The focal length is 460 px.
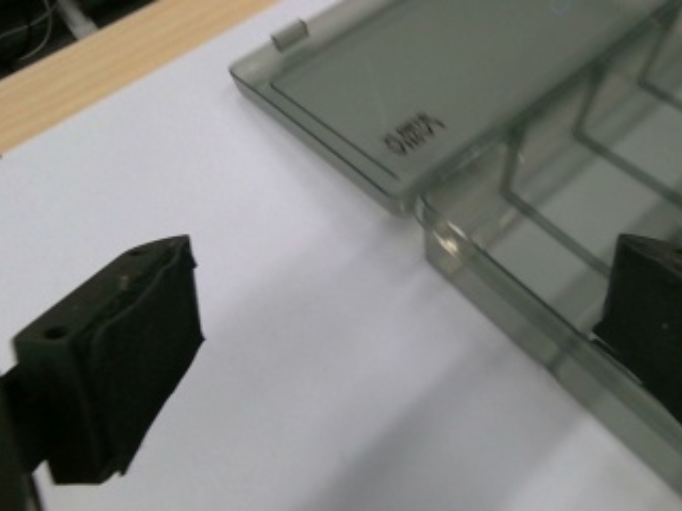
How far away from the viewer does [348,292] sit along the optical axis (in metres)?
0.184

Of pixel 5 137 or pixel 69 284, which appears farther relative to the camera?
pixel 5 137

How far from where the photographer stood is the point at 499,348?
165 millimetres

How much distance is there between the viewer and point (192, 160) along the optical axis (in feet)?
0.754

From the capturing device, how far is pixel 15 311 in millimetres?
200

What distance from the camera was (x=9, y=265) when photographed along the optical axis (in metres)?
0.213

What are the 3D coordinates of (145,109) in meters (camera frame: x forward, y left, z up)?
(0.252, 0.104, 0.078)

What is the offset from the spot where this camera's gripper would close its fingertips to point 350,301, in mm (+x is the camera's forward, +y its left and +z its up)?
(71, 13, -12)

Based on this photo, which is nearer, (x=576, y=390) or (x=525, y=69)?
(x=576, y=390)

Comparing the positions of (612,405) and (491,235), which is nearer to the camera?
(612,405)

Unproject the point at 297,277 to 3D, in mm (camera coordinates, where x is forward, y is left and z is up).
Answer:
(191, 18, -9)

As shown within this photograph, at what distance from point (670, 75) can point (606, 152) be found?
2.45 inches

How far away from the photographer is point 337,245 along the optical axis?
0.196 meters

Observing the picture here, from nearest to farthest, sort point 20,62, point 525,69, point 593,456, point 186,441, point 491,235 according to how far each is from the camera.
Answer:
point 593,456
point 186,441
point 491,235
point 525,69
point 20,62

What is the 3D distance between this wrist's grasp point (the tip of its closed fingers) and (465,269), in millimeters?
55

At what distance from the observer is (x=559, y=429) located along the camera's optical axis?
0.149 meters

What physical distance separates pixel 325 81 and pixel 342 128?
36mm

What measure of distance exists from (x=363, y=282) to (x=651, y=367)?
114 millimetres

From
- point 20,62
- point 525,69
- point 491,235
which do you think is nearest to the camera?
point 491,235

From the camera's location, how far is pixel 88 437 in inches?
2.60

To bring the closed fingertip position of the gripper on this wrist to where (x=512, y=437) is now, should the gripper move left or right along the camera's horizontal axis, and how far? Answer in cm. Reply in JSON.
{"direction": "right", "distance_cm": 4.0}

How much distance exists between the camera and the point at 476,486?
0.145 meters

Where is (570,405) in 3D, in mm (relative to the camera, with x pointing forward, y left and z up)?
(152, -78, -51)

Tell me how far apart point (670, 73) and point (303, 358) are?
0.728 ft

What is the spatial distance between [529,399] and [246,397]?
100 millimetres

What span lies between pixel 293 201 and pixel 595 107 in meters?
0.149

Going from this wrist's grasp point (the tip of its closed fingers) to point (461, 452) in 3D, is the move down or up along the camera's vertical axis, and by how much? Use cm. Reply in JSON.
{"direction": "down", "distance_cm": 5.9}
